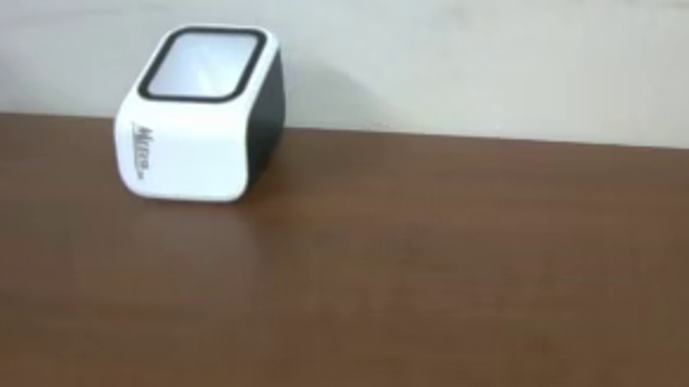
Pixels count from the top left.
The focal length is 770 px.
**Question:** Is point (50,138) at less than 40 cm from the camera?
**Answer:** no

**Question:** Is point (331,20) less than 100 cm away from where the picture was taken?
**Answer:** yes

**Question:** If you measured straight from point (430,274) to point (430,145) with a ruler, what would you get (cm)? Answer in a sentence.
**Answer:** distance from point (430,274) to point (430,145) is roughly 19 cm

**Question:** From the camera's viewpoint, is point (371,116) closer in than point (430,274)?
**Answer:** no

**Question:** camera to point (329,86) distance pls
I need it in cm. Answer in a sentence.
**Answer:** The distance between the lens and point (329,86) is 65 cm.

